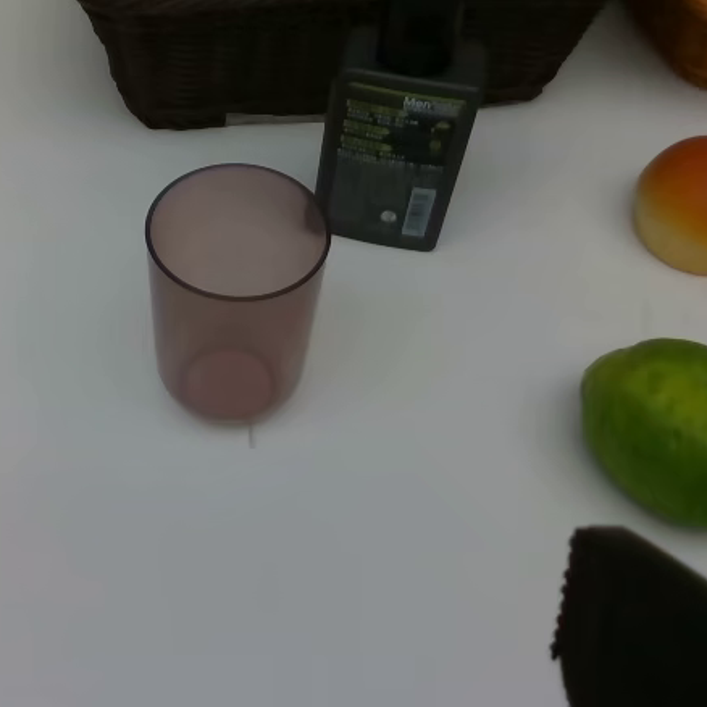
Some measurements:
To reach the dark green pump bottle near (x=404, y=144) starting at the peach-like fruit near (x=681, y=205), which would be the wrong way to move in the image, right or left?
right
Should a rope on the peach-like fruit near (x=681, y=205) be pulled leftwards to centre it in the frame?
yes
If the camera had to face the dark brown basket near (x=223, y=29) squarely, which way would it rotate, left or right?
left
